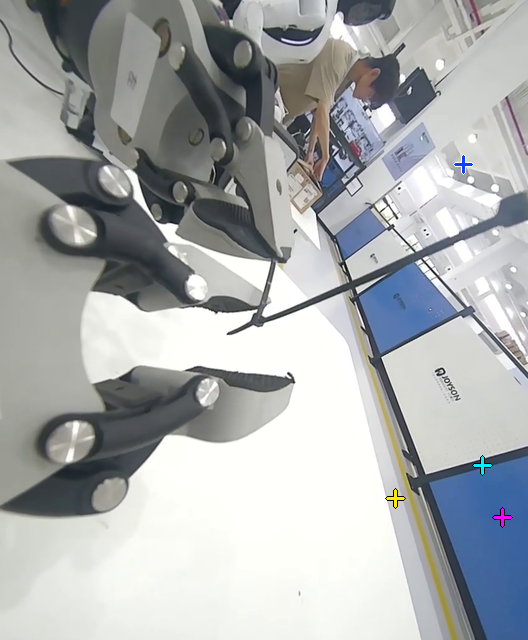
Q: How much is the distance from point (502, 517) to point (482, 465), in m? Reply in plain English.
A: Going straight from point (502, 517) to point (482, 465) covers 0.33 m.
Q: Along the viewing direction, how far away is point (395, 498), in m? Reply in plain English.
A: From the lens, point (395, 498) is about 1.82 m away.
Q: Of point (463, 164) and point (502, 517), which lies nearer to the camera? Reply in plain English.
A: Comparing point (463, 164) and point (502, 517), the smaller distance from the camera belongs to point (502, 517).
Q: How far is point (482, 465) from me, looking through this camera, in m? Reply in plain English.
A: Point (482, 465) has a depth from the camera of 1.94 m.
